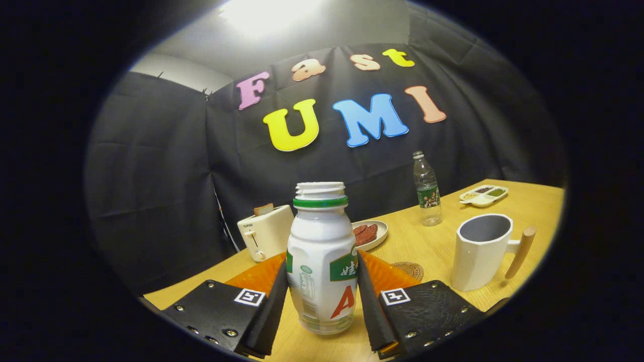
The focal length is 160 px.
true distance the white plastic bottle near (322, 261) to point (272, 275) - 37 mm
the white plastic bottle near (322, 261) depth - 94 mm
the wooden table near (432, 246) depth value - 258 mm
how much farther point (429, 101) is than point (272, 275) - 543 mm
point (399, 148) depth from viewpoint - 704 mm
